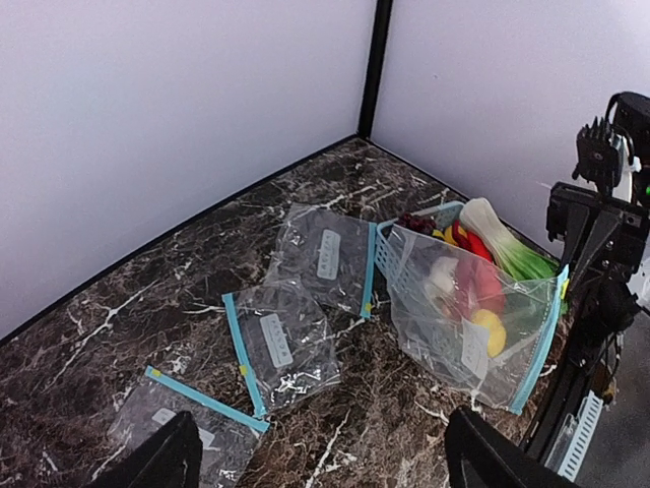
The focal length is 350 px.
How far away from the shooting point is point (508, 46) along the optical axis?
1.901ft

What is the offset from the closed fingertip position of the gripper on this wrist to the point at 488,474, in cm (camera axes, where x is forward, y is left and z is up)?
(-3.1, -3.7, 0.1)

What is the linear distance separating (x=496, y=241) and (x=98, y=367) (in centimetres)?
65.2

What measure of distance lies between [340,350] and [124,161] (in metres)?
0.468

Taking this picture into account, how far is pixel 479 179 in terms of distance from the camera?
811 millimetres

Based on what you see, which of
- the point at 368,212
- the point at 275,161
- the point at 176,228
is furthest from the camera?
the point at 275,161

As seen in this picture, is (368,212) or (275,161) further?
(275,161)

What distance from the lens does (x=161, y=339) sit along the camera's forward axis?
0.497m

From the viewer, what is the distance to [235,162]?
70.7cm

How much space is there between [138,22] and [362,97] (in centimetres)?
64.6

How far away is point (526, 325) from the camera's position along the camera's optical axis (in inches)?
8.38

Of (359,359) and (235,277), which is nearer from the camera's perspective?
(359,359)

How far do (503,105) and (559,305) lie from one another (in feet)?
2.075

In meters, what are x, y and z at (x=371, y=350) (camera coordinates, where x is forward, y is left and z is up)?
(0.513, -0.084, -0.160)

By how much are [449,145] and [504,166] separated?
6.08 inches

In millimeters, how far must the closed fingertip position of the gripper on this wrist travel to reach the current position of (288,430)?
386

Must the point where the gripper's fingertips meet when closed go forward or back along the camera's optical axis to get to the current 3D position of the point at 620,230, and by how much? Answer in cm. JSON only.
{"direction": "forward", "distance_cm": 11.0}

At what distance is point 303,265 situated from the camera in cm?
60.2

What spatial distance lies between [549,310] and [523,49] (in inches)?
25.06

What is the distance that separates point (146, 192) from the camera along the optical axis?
0.585 meters

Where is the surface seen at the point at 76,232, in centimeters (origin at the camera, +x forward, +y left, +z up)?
(50.7, 41.6, 2.3)

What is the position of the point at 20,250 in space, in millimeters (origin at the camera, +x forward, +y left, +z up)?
(432, 489, -9)

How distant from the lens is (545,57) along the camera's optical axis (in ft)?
1.746

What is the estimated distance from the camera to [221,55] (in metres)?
0.536

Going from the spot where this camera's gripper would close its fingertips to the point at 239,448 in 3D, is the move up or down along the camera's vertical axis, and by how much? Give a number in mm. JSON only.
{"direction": "down", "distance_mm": 213}

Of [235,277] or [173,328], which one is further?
[235,277]

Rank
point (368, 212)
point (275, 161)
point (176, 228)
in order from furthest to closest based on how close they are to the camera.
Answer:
point (275, 161)
point (368, 212)
point (176, 228)
